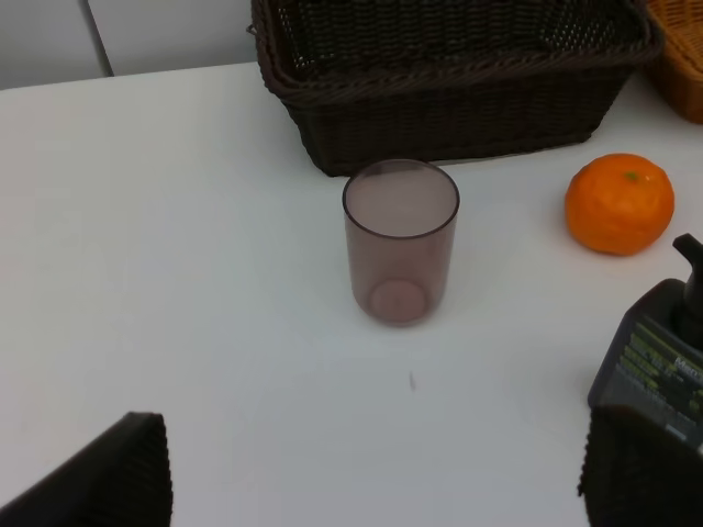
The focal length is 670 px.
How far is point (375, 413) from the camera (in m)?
0.416
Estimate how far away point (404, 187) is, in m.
0.421
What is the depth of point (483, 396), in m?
0.421
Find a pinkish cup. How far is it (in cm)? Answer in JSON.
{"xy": [401, 240], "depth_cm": 37.6}
